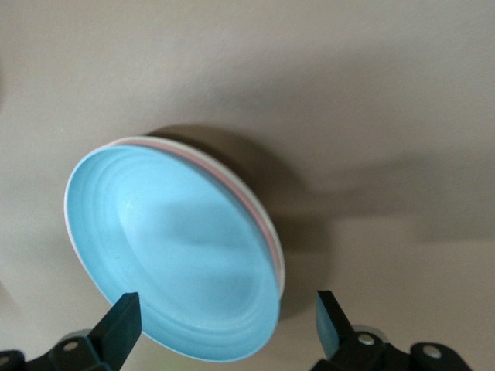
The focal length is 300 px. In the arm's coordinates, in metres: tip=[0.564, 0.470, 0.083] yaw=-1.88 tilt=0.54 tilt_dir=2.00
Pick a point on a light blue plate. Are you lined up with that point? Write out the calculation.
Light blue plate: at (158, 231)
Spot straight below the gripper: (274, 223)
Offset right in the image ≈ -0.099 m
Offset up in the image ≈ -0.023 m
Image right, in the arm's axes = (cos(yaw), sin(yaw)) = (cos(-1.88), sin(-1.88)) = (-0.304, -0.953)
Image up, in the arm's axes = (-sin(yaw), cos(yaw)) = (0.953, -0.304)
Move = offset right × image right + offset up × image up = -0.099 × (-0.304, -0.953) + (-0.023) × (0.953, -0.304) = (0.008, 0.101) m
Goal = tip + move = (0.564, 0.470) + (0.008, 0.101) = (0.572, 0.571) m
Distance to move = √(0.008² + 0.101²) = 0.101 m
Lined up (within 0.02 m)? 0.101 ≥ 0.02, so no
